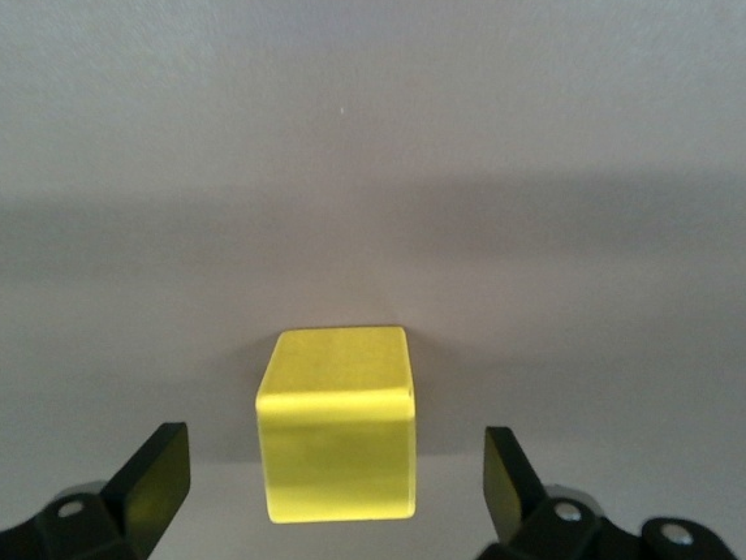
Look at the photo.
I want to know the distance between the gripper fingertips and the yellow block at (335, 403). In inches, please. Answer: 0.6
